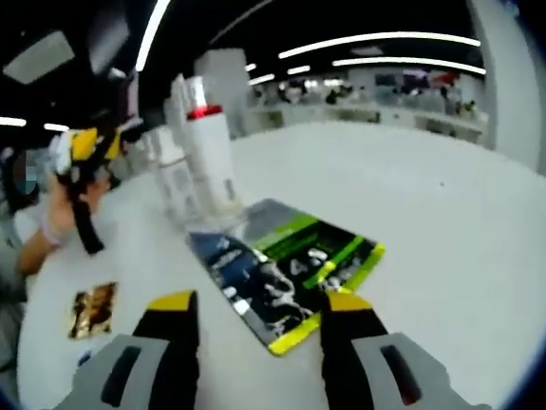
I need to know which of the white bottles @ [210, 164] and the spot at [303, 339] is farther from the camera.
white bottles @ [210, 164]
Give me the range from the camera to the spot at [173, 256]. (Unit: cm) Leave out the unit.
18.3
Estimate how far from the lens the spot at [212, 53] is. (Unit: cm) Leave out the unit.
354.4
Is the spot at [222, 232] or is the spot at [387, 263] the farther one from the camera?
spot at [222, 232]
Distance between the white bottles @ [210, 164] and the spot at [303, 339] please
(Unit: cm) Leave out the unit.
19.4
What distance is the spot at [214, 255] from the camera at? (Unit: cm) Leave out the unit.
17.7
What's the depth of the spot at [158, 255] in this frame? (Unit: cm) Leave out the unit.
18.6
